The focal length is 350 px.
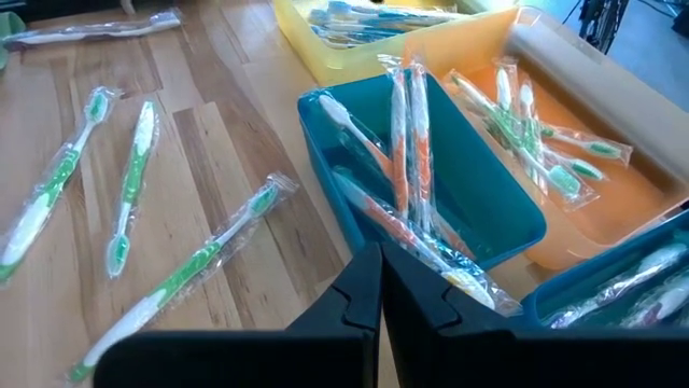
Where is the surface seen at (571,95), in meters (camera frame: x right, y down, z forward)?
(0.248, -0.111, 0.390)

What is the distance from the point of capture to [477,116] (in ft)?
1.196

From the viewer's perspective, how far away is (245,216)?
295 mm

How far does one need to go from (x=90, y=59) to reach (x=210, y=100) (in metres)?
0.157

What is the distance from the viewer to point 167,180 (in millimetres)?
311

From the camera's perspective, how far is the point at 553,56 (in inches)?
15.47

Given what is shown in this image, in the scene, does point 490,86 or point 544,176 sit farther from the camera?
point 490,86

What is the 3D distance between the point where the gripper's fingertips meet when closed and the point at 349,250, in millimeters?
179

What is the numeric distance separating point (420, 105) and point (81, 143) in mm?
314

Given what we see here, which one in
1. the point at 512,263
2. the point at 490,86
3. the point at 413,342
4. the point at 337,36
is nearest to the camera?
the point at 413,342

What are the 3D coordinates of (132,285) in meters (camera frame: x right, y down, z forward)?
(-0.163, 0.068, 0.258)

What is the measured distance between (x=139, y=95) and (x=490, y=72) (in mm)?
391

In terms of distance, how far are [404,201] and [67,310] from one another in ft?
0.842

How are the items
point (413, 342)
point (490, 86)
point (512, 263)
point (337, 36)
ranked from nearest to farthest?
point (413, 342), point (512, 263), point (490, 86), point (337, 36)

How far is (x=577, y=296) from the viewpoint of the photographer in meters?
0.264

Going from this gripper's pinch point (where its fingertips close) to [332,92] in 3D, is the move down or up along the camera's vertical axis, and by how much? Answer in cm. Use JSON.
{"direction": "up", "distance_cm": 10.5}

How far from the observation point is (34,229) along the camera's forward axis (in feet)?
0.893

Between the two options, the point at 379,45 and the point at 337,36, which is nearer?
the point at 379,45

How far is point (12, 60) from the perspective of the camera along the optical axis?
1.248 ft

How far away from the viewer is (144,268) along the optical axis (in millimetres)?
266

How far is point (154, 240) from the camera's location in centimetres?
27.9

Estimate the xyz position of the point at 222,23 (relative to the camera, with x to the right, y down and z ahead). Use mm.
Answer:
(-167, -220, 447)

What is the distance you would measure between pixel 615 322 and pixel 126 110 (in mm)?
475

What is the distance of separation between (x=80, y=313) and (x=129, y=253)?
0.050m

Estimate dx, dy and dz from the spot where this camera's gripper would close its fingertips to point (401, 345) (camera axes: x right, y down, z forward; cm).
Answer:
(0.1, 1.6, -3.0)

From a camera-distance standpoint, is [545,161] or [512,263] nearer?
[512,263]

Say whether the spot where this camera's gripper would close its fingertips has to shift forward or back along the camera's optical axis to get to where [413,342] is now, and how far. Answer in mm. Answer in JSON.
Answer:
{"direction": "back", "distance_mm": 40}
